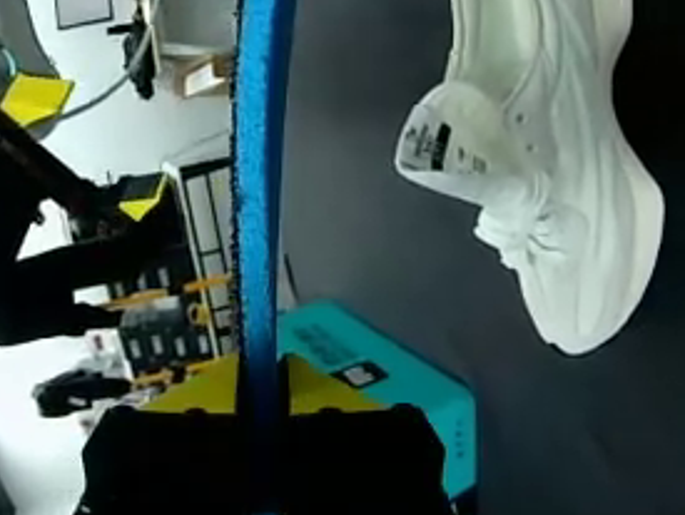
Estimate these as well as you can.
i need the depth for the spot at [36, 157]
A rough figure will do.
Answer: approx. 32 cm
Camera-to-spot at [394, 120] range? A rough figure will do.
Answer: approx. 54 cm
I need to know: is the spot at [170, 73] nearer the camera than the spot at [377, 302] is? (Y/N)
Answer: N
please estimate depth for the spot at [225, 212]
A rough figure will do.
Answer: approx. 333 cm
